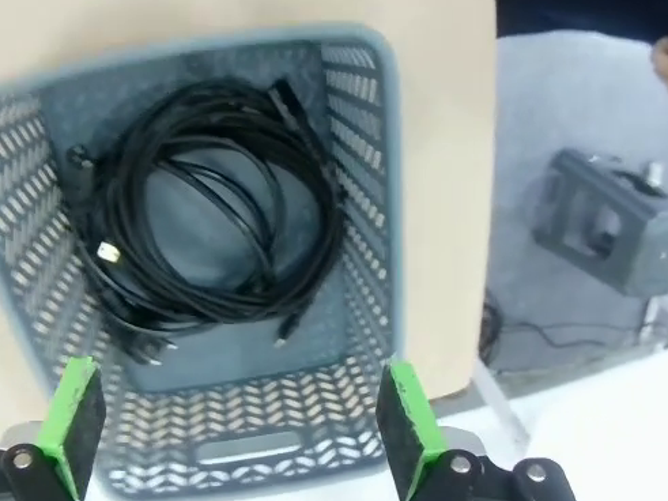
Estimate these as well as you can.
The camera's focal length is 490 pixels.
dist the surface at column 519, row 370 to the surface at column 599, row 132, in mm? Just about 942 millimeters.
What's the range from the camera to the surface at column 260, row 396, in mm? 412 millimeters from the camera.
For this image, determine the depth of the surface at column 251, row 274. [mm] Its depth is about 381 millimeters.
